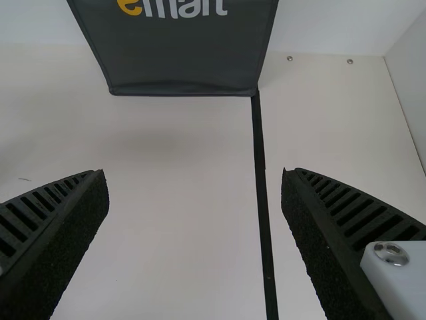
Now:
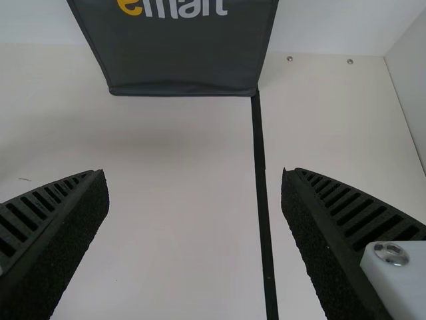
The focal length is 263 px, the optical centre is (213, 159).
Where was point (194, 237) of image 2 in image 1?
[194, 237]
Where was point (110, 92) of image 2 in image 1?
[110, 92]
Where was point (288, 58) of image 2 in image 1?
[288, 58]
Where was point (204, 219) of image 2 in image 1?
[203, 219]
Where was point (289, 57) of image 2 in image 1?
[289, 57]
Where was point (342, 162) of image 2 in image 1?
[342, 162]
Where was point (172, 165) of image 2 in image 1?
[171, 165]
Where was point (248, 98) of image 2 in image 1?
[248, 98]
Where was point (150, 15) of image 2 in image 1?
[150, 14]
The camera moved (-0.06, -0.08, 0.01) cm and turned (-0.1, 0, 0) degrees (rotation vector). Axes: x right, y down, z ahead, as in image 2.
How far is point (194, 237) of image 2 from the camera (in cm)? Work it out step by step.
In image 1: (194, 237)
Lens distortion: small
With the camera's turn undone = (194, 237) rotated by (0.1, 0, 0) degrees = (194, 237)
Shift in x = 194 - 194 = 0 px, too small to triangulate
Depth by eye ≈ 41.5 cm
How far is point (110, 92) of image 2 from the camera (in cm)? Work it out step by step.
In image 1: (110, 92)
Lens distortion: small
With the camera's turn undone = (110, 92) rotated by (0.1, 0, 0) degrees = (110, 92)
Shift in x = 110 - 110 = 0 px, too small to triangulate
Depth by eye ≈ 51.9 cm
